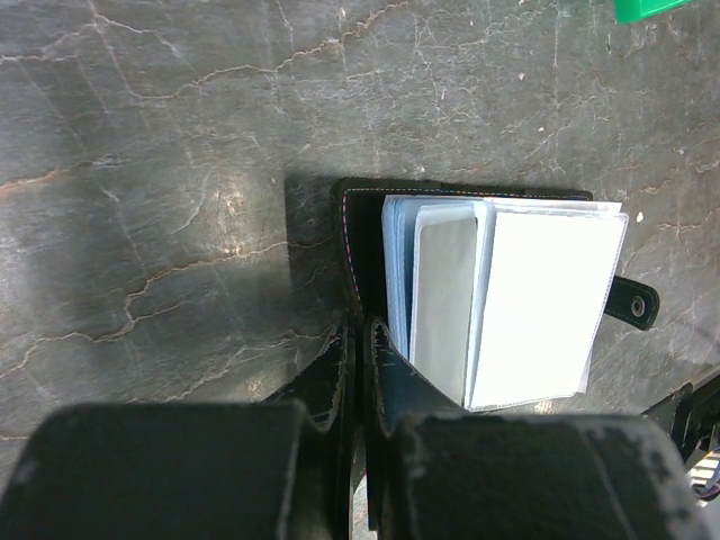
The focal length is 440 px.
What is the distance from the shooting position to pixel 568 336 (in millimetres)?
207

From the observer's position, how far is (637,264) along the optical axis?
273 mm

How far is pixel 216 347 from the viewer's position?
0.439ft

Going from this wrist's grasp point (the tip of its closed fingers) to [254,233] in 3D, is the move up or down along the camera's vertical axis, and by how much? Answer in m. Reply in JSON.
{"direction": "up", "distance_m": 0.031}

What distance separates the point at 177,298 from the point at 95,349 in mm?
24

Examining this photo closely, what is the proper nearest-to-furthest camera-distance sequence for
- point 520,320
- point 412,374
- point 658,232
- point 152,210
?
point 412,374 → point 152,210 → point 520,320 → point 658,232

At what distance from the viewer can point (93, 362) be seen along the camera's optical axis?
0.116 meters

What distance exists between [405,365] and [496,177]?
114mm

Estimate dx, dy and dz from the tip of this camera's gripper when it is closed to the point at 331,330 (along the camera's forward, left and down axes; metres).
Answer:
(0.006, 0.010, 0.001)

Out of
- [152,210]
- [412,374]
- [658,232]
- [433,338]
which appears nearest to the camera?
[412,374]

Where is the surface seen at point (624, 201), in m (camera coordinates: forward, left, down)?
(0.248, -0.147, -0.039)

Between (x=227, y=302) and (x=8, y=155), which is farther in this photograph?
(x=227, y=302)

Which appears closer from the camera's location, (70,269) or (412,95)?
(70,269)

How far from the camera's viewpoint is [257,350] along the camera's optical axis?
141 millimetres

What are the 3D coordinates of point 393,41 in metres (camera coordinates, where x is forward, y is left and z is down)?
(0.145, -0.009, -0.076)

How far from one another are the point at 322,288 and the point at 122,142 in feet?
0.237

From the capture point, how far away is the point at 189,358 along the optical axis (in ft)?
0.426

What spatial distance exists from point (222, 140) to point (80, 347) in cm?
6.6

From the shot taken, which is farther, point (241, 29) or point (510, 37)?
point (510, 37)

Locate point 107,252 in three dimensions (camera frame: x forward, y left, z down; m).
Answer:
(0.112, 0.067, -0.005)

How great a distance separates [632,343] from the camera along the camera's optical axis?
0.293 meters

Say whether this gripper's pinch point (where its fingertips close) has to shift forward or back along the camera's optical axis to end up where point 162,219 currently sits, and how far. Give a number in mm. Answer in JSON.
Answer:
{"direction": "back", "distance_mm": 31}

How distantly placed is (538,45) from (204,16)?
0.449 ft

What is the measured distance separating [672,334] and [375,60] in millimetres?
315

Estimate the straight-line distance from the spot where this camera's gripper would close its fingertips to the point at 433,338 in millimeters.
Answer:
28

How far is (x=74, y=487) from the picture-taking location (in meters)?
0.030

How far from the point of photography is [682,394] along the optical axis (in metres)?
0.365
